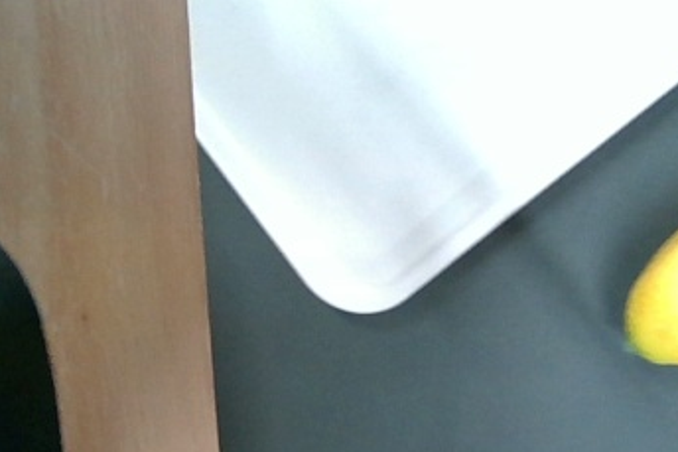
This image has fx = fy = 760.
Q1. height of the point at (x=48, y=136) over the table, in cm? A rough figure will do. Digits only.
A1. 21

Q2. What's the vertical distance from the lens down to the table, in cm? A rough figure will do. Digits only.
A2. 33

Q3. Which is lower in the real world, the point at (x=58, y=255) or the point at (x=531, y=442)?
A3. point at (x=531, y=442)

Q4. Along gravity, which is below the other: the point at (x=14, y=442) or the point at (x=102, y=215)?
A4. point at (x=102, y=215)

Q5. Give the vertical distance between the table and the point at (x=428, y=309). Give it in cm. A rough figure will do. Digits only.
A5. 0

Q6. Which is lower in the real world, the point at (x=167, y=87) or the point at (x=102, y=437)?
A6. point at (x=167, y=87)

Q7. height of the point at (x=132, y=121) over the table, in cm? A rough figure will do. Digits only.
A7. 18

